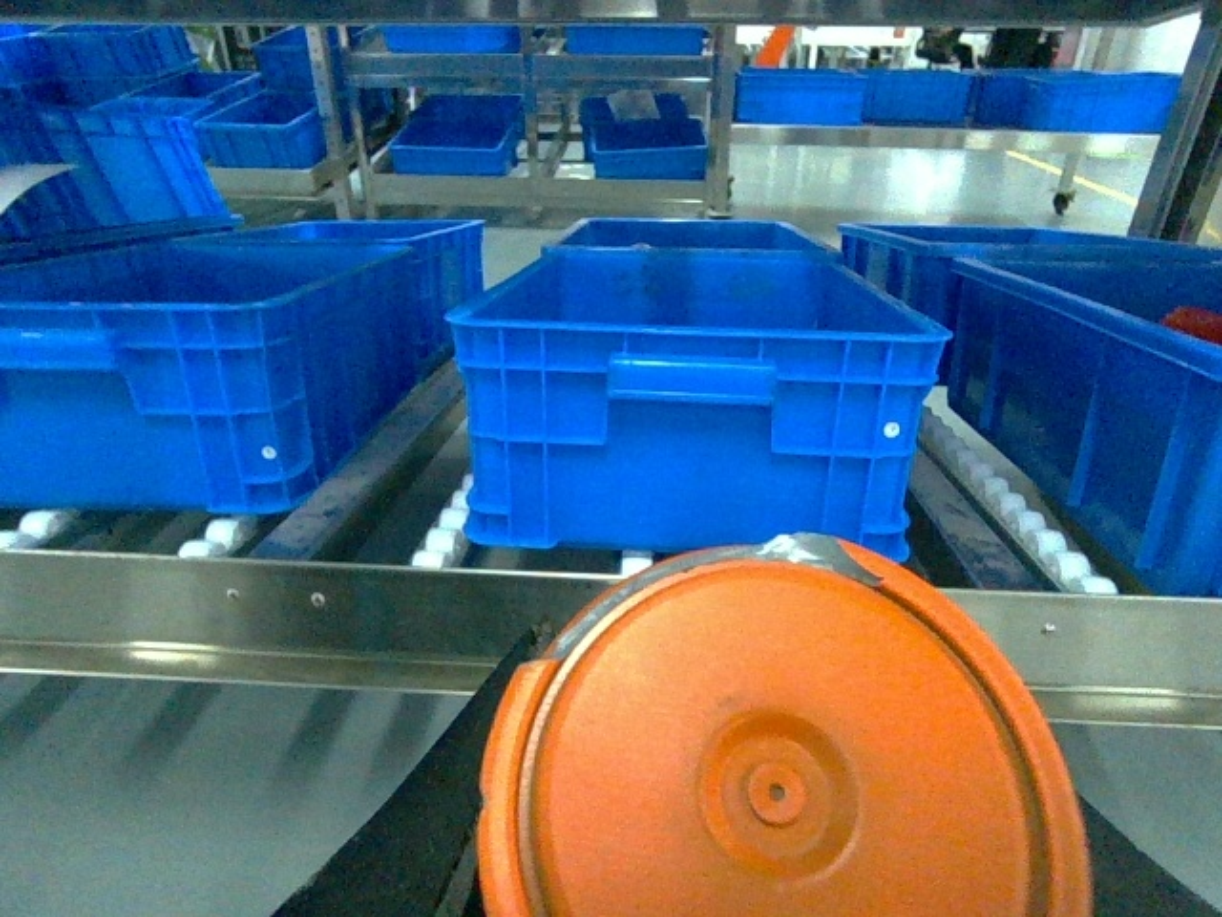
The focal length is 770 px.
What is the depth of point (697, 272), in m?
0.875
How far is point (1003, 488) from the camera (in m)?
0.639
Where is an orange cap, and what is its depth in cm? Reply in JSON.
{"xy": [783, 746], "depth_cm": 6.7}
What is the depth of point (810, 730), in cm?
6.8
